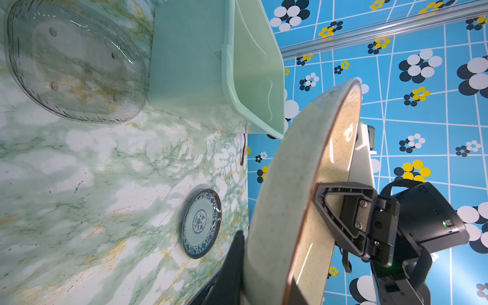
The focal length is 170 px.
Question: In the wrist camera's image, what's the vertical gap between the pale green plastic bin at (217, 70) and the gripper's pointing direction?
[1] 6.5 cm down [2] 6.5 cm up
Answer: 2

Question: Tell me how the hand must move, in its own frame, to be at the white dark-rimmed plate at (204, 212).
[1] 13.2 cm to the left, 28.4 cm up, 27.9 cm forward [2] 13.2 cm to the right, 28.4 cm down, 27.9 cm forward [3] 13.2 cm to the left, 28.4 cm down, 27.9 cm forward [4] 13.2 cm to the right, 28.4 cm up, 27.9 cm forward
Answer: 3

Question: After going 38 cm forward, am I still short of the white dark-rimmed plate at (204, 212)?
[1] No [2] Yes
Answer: 1

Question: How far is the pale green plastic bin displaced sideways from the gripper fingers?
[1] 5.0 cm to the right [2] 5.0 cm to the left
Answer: 2

